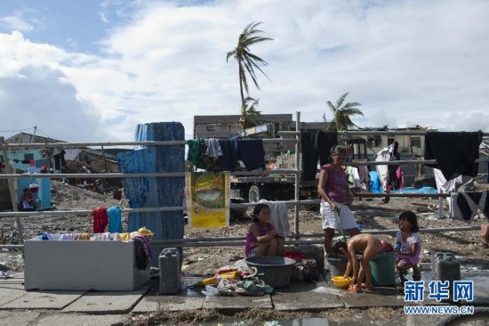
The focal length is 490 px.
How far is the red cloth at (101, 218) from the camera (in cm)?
714.8
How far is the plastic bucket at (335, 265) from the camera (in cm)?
642.6
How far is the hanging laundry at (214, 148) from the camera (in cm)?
725.8
